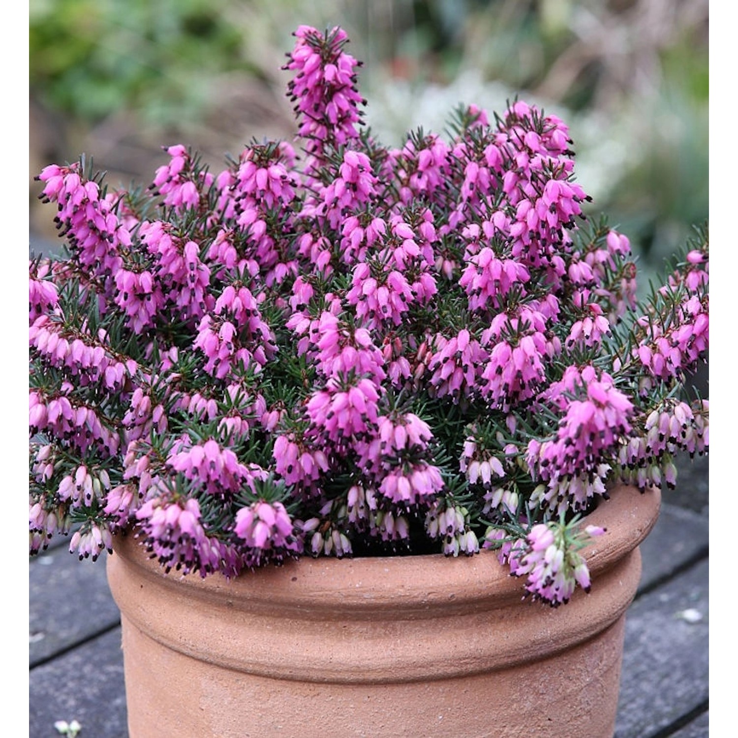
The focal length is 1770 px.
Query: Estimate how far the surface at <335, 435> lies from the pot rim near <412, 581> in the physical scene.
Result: About 7.1 centimeters.
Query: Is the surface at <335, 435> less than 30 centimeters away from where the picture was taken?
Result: No.
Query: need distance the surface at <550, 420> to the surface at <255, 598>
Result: About 14.0 centimeters.
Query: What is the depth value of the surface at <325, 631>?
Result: About 70.7 centimeters.
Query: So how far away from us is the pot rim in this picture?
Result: About 69.9 centimeters.
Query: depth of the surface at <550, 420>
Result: About 72.2 centimeters.
